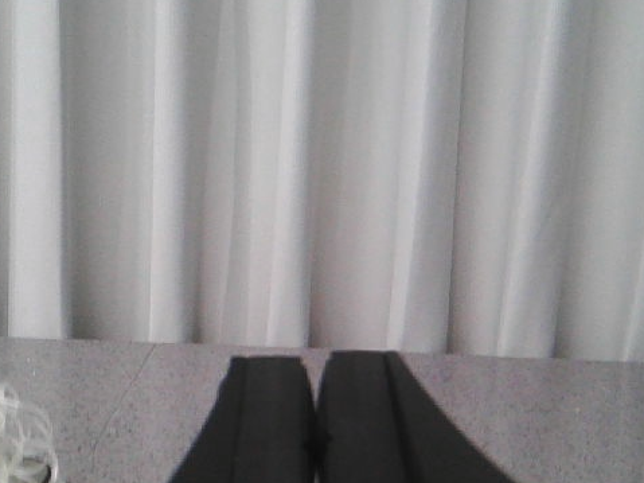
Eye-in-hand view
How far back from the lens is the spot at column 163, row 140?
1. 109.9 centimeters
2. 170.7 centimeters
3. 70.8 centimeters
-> 3
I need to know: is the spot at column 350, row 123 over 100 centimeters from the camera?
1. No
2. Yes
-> 1
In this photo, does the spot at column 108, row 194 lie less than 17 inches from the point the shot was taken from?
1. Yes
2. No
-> 2
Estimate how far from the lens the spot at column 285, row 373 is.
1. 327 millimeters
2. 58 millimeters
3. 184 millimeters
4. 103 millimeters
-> 4
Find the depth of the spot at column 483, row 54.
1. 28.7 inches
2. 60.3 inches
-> 1
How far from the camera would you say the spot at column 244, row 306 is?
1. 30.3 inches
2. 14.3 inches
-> 1
